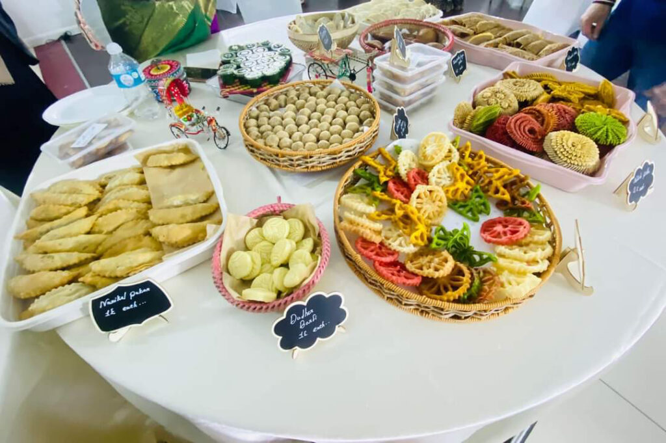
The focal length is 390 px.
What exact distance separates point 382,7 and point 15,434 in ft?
6.02

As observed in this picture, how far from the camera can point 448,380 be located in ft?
2.04

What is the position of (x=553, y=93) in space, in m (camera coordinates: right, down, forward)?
(0.63, -0.36, 1.10)

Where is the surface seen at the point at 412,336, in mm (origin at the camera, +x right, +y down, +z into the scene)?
(139, 202, 678)

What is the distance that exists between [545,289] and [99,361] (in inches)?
32.1

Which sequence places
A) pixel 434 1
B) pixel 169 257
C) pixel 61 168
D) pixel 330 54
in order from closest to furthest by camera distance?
pixel 169 257 < pixel 61 168 < pixel 330 54 < pixel 434 1

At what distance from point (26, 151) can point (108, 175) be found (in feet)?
2.69

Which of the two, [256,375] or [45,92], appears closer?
[256,375]

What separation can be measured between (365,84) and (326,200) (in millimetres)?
643

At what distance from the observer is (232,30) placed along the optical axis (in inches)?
68.7

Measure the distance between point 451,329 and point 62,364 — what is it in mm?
806

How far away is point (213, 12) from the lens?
1.67 m

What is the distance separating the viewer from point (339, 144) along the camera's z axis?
3.15ft

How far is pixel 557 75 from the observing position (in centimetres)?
121

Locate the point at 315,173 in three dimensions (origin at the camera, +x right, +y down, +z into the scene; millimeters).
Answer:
(-48, -129, 1031)

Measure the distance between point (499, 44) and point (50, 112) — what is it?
1539 millimetres

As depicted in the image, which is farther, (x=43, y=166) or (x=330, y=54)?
(x=330, y=54)

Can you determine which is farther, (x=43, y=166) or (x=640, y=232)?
(x=43, y=166)

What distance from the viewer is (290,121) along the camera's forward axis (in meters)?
1.01

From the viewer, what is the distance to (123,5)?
56.5 inches

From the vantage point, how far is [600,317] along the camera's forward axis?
0.69 meters

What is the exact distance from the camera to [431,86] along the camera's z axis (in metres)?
1.21

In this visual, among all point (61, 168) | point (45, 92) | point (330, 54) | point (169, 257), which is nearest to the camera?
point (169, 257)
